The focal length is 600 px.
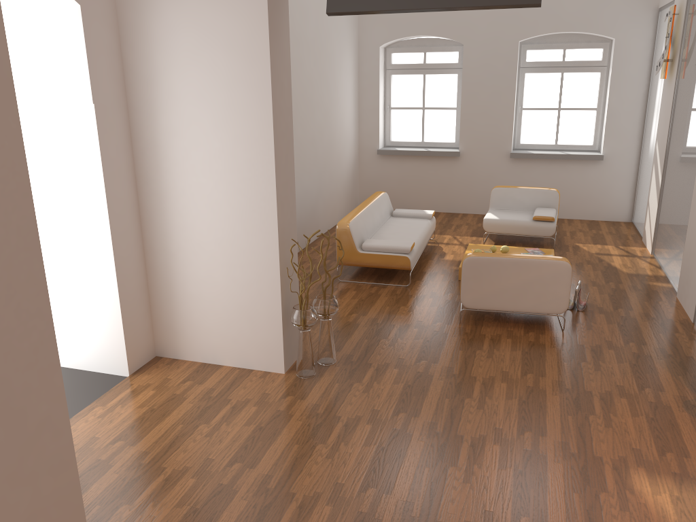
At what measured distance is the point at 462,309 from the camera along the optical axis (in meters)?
5.35

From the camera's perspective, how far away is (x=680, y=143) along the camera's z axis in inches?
255

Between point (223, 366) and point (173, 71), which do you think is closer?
point (173, 71)

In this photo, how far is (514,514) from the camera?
10.1 feet

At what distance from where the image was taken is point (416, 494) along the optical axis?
3226 millimetres

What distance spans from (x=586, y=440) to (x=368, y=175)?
6989 mm

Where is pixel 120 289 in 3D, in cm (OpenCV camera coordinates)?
(-165, 21, 438)

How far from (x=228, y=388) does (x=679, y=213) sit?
4.93 metres

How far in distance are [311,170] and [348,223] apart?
1781mm

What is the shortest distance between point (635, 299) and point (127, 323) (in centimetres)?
473

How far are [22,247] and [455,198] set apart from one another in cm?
826

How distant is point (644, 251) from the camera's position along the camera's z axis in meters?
7.58

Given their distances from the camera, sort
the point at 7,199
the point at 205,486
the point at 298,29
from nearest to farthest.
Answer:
the point at 7,199, the point at 205,486, the point at 298,29

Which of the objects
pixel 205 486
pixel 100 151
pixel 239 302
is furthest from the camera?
pixel 239 302

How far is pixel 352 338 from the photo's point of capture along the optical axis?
5.17 meters

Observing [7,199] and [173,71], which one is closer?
[7,199]

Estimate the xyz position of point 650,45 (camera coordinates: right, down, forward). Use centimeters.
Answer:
(420, -299, 838)

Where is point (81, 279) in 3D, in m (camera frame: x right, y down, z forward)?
(-1.96, 0.13, 4.42)

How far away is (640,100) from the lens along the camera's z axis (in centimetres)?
861

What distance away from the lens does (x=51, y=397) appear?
2284mm

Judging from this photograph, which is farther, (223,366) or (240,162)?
(223,366)

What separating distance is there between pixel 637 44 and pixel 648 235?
2808mm

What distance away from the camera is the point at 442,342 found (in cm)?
506
